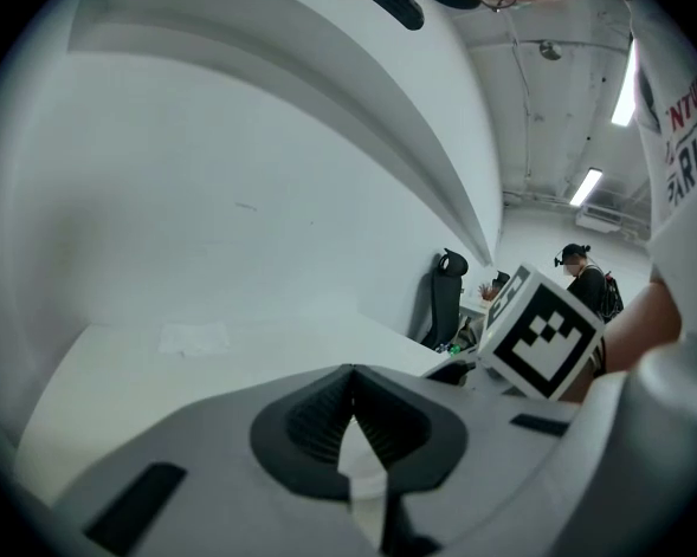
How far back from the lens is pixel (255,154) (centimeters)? I'd estimate 32.4 centimeters.
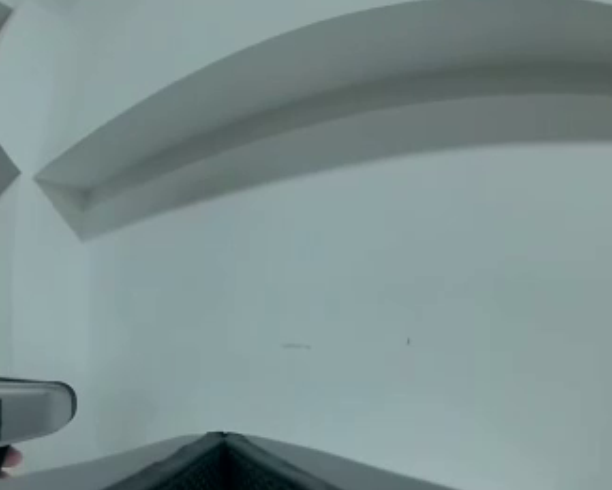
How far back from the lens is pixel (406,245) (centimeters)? I'd estimate 43.8 centimeters.
